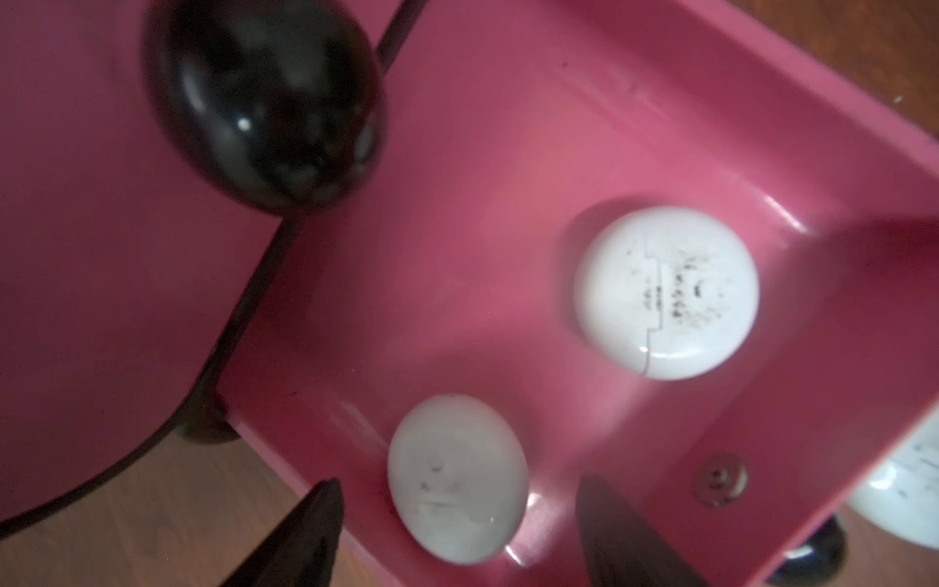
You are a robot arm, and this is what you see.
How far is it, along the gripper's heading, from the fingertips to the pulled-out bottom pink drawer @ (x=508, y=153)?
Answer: 3.0 inches.
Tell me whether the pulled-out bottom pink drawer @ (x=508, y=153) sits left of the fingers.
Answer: No.
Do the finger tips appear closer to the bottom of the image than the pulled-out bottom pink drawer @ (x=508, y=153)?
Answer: Yes.
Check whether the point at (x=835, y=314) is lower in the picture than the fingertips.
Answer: No.
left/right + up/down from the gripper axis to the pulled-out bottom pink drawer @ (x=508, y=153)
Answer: 0.7 inches right, 3.1 inches up.
